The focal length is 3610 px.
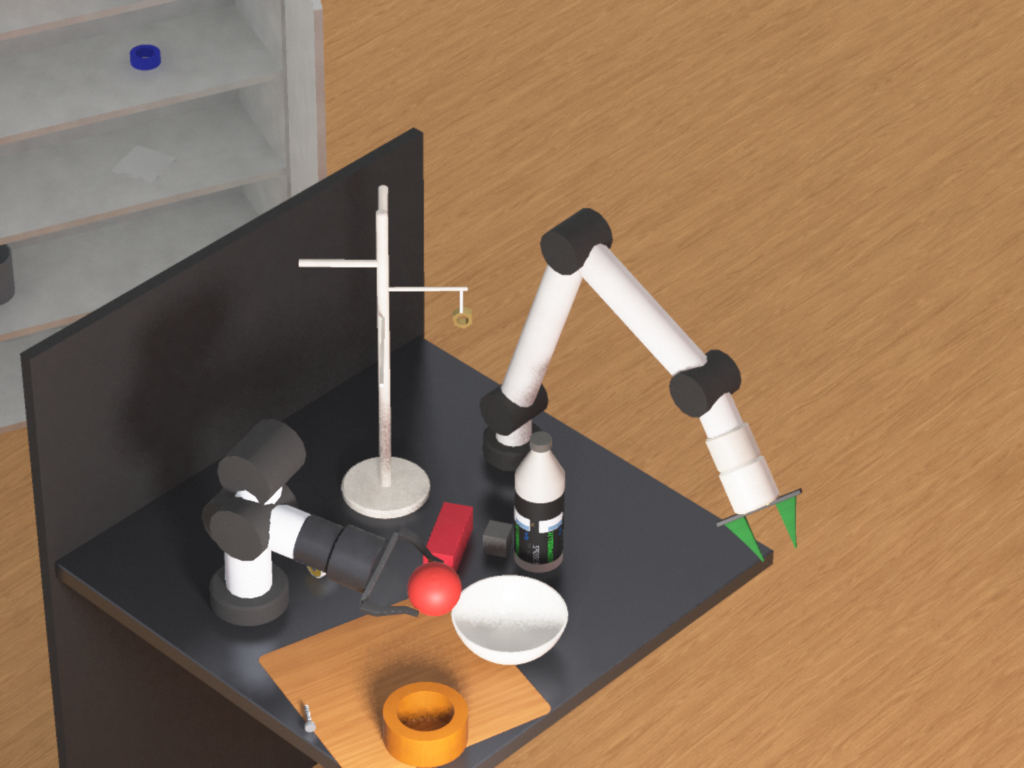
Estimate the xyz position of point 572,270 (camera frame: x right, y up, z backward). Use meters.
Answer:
(0.081, 0.153, -4.855)

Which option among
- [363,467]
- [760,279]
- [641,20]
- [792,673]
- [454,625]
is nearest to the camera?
[454,625]

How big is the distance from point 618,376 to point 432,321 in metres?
0.374

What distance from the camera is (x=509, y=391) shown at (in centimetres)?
509.7

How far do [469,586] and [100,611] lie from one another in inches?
23.00

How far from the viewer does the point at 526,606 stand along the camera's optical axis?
491.7 centimetres

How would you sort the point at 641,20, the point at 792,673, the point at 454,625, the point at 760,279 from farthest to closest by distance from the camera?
the point at 641,20 > the point at 760,279 > the point at 792,673 > the point at 454,625

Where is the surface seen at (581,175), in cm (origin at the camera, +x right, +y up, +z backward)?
(13.5, 40.5, -701.5)

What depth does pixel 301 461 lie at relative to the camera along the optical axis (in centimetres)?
478.9

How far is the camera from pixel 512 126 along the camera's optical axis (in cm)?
714.3

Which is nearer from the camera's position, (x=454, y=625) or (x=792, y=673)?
(x=454, y=625)

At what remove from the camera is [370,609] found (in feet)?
15.494

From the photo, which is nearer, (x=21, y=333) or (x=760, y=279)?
(x=21, y=333)

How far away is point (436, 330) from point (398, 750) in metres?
2.011

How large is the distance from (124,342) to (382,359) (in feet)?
1.187

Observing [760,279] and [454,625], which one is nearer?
[454,625]

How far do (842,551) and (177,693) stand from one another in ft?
4.374

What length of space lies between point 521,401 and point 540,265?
5.581 ft

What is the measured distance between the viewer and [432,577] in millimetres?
4712

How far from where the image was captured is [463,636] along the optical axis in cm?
481.8

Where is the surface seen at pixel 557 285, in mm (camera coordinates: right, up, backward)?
(62, 134, -4912)

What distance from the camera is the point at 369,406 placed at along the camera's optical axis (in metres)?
5.286

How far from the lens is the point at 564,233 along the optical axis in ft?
15.872
